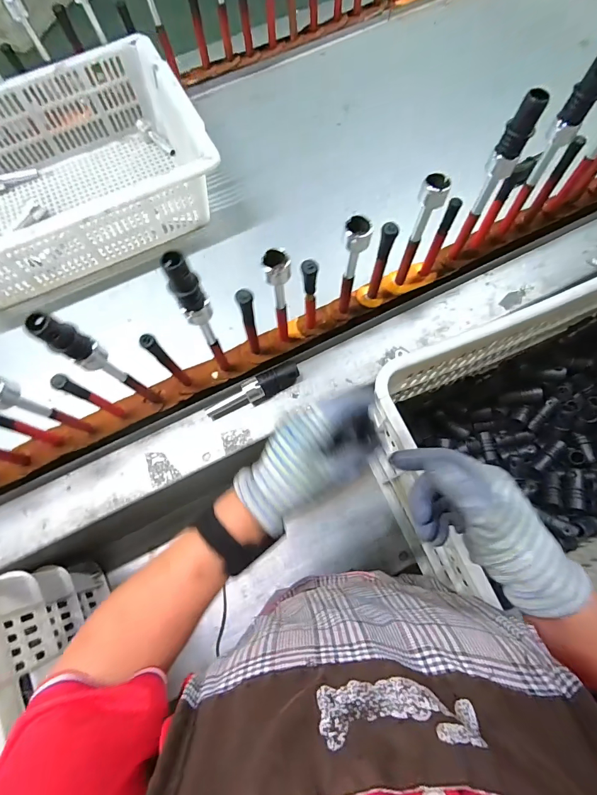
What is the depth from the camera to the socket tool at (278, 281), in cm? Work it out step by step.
Edges: (267, 250), (288, 341)
Actual size parallel to the image plane ≈ 12.6 cm
Size in pixels = √((288 - 267)² + (341 - 250)²) = 93 px
Focal length ≈ 380 px
Distance = focal length × actual size / size in pixels = 380 × 12.6 / 93 = 51.5 cm
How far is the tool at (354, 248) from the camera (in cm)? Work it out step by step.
Edges: (354, 215), (346, 313)
Actual size parallel to the image plane ≈ 13.6 cm
Size in pixels = √((354 - 346)² + (313 - 215)²) = 98 px
Distance = focal length × actual size / size in pixels = 380 × 13.6 / 98 = 52.7 cm
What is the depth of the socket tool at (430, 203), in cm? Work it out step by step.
Edges: (439, 172), (401, 285)
Actual size parallel to the image plane ≈ 17.1 cm
Size in pixels = √((439 - 401)² + (285 - 172)²) = 119 px
Distance = focal length × actual size / size in pixels = 380 × 17.1 / 119 = 54.6 cm
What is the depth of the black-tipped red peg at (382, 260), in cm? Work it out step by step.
Edges: (393, 222), (367, 296)
Actual size parallel to the image plane ≈ 11.3 cm
Size in pixels = √((393 - 367)² + (296 - 222)²) = 78 px
Distance = focal length × actual size / size in pixels = 380 × 11.3 / 78 = 55.1 cm
